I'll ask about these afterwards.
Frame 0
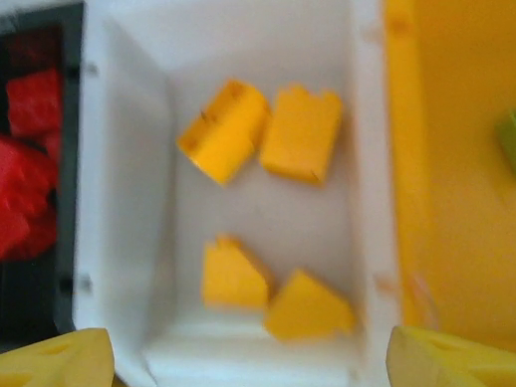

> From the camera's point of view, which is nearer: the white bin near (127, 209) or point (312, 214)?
The white bin near (127, 209)
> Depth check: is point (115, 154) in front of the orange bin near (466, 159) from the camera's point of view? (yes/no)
Yes
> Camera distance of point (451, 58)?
206 millimeters
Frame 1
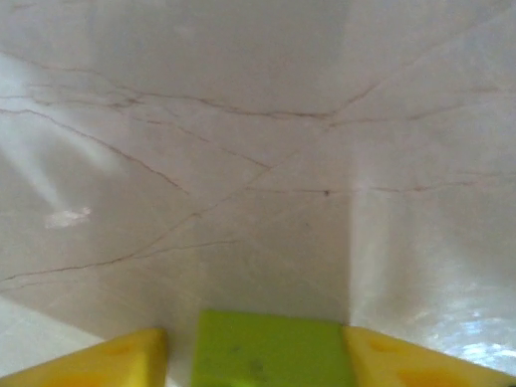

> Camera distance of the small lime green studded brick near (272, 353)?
78 millimeters
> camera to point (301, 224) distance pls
76 millimeters
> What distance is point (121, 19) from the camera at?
60 millimeters
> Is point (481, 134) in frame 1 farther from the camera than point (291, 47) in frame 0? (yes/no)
No
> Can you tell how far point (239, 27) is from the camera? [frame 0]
184 millimeters
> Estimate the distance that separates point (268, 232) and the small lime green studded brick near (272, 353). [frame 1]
25 millimeters
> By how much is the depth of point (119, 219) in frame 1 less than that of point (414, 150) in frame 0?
57 millimeters
